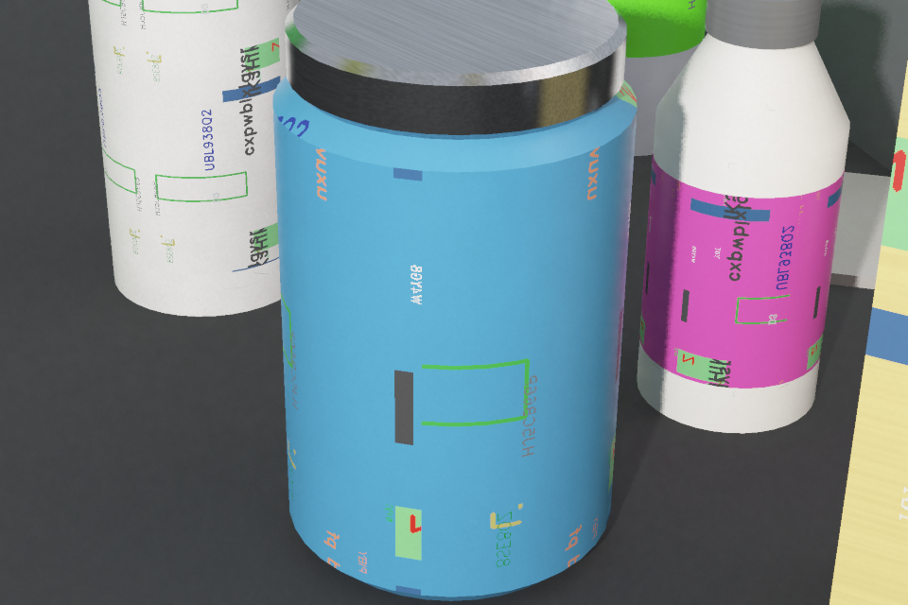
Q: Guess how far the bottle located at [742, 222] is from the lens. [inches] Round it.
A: About 18 inches
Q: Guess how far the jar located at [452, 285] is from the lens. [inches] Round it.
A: About 15 inches
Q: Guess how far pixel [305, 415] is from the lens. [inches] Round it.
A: About 16 inches
